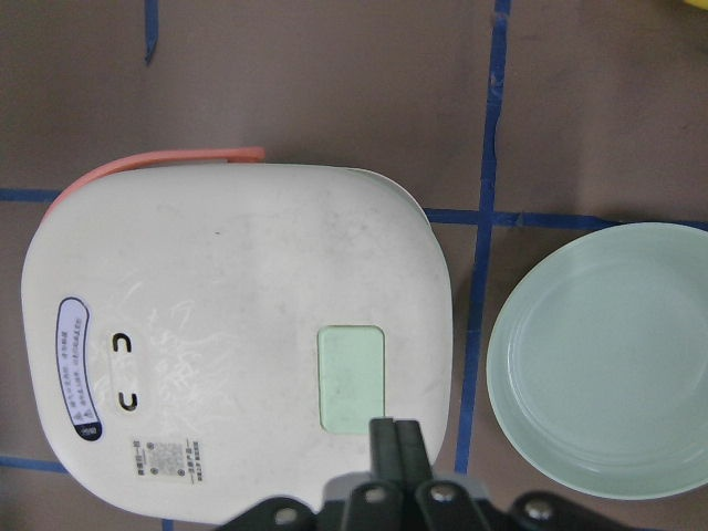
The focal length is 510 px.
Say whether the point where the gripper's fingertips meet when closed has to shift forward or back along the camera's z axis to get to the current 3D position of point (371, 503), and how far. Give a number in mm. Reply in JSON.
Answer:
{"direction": "back", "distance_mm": 50}

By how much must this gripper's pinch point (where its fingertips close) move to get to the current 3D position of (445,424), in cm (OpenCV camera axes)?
(2.5, 0.9, 6.0)

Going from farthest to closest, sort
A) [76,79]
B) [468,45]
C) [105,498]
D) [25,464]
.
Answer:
1. [25,464]
2. [76,79]
3. [468,45]
4. [105,498]

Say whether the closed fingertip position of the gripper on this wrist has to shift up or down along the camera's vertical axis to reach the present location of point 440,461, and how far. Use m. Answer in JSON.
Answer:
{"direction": "down", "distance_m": 0.097}

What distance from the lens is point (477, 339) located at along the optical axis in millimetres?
379

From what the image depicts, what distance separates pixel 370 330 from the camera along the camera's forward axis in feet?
0.649

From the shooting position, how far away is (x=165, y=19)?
36.1cm

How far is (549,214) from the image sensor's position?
1.165 feet

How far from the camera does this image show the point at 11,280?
0.415 meters

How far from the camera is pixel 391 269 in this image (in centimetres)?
20.0

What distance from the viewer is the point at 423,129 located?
13.95 inches

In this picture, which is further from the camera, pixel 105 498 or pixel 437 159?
pixel 437 159

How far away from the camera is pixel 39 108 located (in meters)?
0.385

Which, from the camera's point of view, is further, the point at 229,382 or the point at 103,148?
the point at 103,148

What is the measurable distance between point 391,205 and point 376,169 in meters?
0.163

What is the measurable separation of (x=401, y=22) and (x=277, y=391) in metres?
0.261

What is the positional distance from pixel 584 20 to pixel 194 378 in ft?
1.043

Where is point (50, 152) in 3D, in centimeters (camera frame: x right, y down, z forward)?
(-23.8, -8.4, 39.1)

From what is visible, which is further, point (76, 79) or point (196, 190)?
point (76, 79)

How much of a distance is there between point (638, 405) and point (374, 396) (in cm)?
25.9

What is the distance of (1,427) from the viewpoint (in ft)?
1.458

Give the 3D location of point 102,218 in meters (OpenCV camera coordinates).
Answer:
(-0.102, -0.017, 0.201)

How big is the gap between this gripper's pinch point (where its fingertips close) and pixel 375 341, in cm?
4.9

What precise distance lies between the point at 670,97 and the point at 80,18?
0.413 m

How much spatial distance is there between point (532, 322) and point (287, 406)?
21.3cm

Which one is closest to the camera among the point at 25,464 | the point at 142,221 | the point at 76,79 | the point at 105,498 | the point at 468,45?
the point at 142,221

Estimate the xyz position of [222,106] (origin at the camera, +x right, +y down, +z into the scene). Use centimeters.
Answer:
(-9.9, -11.2, 36.8)
